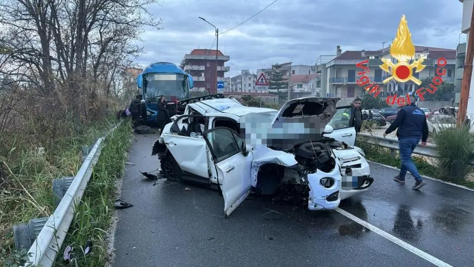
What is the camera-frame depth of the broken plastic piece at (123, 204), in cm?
570.7
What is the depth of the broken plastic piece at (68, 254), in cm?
334.4
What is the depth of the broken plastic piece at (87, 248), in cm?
373.6
